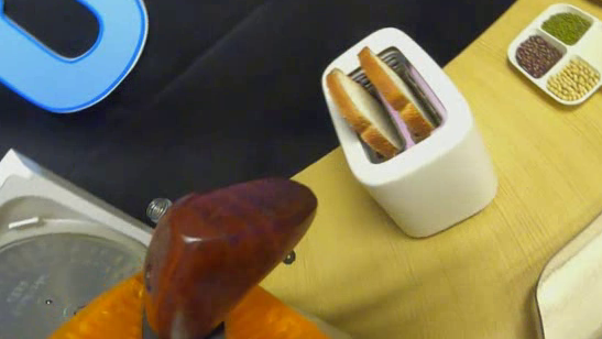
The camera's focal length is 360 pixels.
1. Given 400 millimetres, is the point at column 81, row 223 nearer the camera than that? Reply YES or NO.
YES
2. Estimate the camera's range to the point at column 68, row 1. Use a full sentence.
Relative to the camera, the point at column 68, row 1 sits at a depth of 359 millimetres.
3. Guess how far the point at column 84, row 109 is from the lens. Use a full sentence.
The photo places the point at column 84, row 109 at a depth of 471 millimetres.
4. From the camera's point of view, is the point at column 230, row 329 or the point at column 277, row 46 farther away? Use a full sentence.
Of the point at column 277, row 46 and the point at column 230, row 329, the one sitting further away is the point at column 277, row 46.
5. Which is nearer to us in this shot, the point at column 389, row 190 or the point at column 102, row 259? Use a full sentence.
The point at column 389, row 190 and the point at column 102, row 259 differ in depth, and the closer of them is the point at column 102, row 259.
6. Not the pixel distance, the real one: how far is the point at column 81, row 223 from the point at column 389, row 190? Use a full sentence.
Measured point to point, the point at column 81, row 223 and the point at column 389, row 190 are 256 millimetres apart.
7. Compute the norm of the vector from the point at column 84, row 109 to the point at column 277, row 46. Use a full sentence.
From the point at column 84, row 109 to the point at column 277, row 46 it is 329 millimetres.
